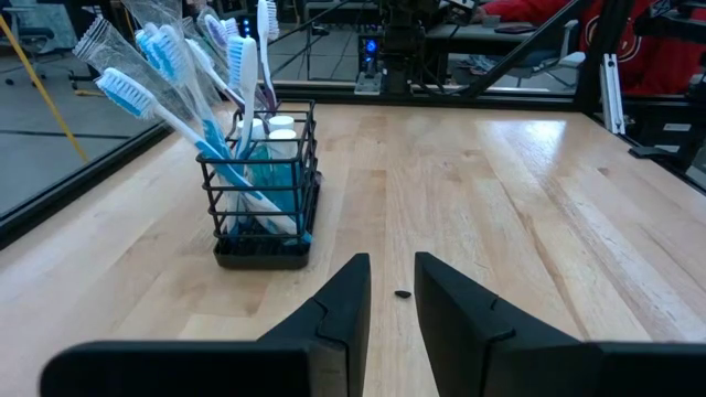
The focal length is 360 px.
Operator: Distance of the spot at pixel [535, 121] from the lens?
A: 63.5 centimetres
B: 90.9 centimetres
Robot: A
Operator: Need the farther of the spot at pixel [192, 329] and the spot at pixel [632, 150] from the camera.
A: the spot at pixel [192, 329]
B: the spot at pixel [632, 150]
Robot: B
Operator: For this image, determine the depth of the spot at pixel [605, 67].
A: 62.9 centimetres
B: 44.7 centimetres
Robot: A
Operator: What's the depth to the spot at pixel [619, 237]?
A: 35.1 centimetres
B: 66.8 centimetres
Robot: A
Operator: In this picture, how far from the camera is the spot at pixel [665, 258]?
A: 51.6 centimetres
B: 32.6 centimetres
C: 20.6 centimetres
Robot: B
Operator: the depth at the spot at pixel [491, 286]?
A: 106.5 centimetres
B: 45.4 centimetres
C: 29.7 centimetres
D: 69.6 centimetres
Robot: C
